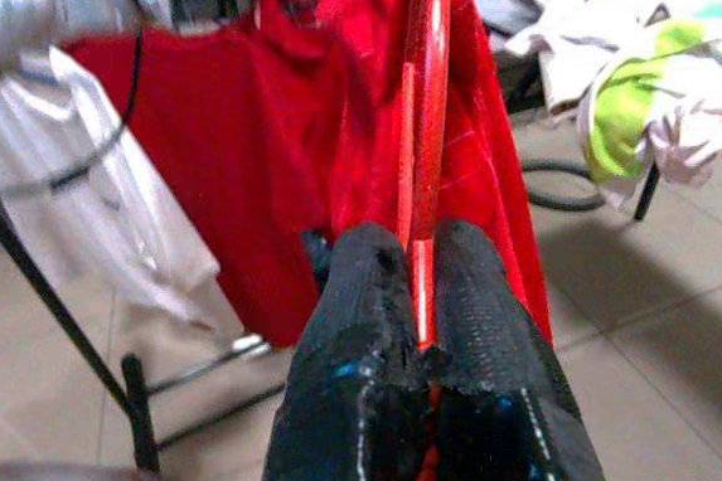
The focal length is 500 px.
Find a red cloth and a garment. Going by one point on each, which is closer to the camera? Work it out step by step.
Red cloth: at (266, 122), depth ~ 71.5 cm
Garment: at (687, 95), depth ~ 51.8 cm
Compare the depths: 51.8 < 71.5
Closer: garment
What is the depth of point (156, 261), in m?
0.73
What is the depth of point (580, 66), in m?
0.63
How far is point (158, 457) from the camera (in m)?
0.97
